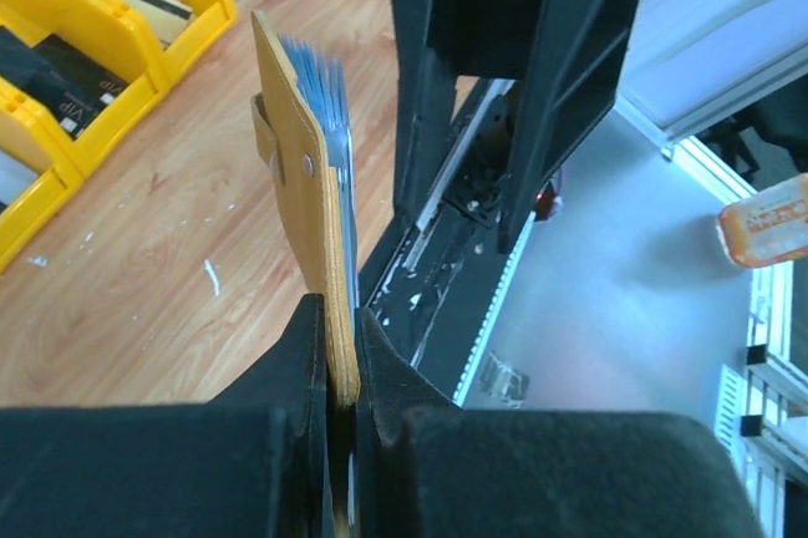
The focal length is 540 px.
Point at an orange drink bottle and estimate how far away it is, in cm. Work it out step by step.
Location: (801, 219)
Edges: (784, 182), (805, 256)
Size in pixels = sqrt((805 - 784)^2 + (256 - 182)^2) = 77 px
True size ≈ 10.3 cm
Distance = focal length * true size / size in pixels = 540 * 10.3 / 77 = 72.2 cm
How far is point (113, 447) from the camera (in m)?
0.033
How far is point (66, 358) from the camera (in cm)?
40.7
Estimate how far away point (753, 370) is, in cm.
73.0
